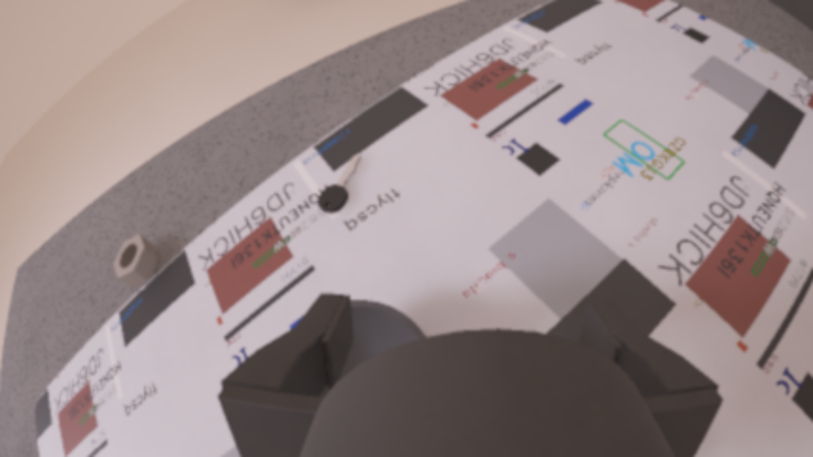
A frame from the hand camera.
(1) Distance and direction, both horizontal and vertical, from the gripper's aim to the key? Measure in mm. Tell me briefly.
Solution: 73 mm to the left and 26 mm up, roughly.
(2) The nut — left of the gripper or not?
Solution: yes
(3) In which lateral direction, left or right, does the spot at pixel <508, 19> sit relative to the gripper? Tell me briefly.
Solution: From what I can see, right.
(4) How far off are the gripper fingertips from the spot at pixel <146, 315>? Measure in mm. Answer in a sentence.
Solution: The gap is 226 mm.
(5) distance from fingertips to the spot at pixel <607, 97>? Measure in mm. Tell me briefly.
Solution: Roughly 178 mm.
(6) up or down in the cam view to aim at the spot at pixel <508, 19>
Tell me briefly.
Solution: Up, as the camera sees it.
